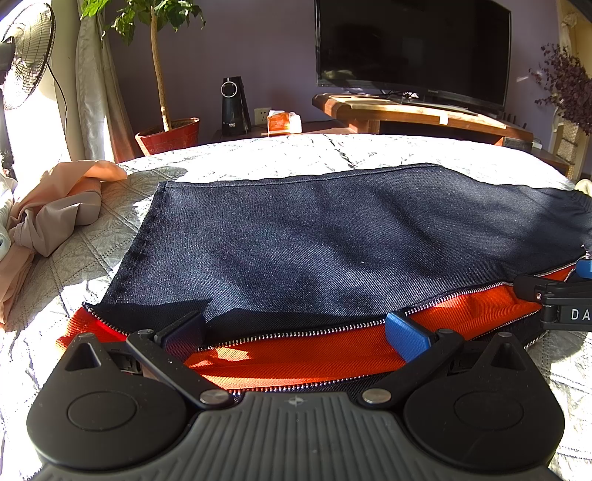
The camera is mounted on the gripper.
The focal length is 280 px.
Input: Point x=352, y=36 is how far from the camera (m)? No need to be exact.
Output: 0.79 m.
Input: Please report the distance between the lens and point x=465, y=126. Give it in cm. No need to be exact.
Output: 92 cm.
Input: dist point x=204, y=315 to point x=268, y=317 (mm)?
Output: 41 mm.
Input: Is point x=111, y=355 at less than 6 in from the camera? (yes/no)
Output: Yes.
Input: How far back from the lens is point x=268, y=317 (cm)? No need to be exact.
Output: 15 cm.
